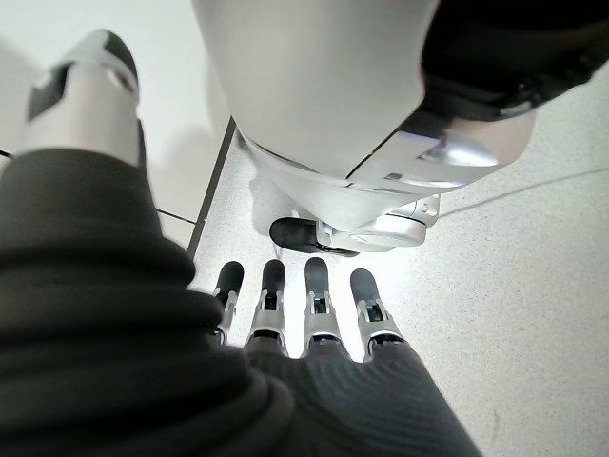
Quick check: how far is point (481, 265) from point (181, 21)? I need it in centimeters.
About 67.5cm.
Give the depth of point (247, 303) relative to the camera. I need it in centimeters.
About 58.3cm.
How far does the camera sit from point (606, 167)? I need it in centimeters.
About 67.3cm.
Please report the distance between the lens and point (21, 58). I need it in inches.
About 8.2in.
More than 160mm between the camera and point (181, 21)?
Yes.
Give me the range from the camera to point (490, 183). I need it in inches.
About 25.6in.
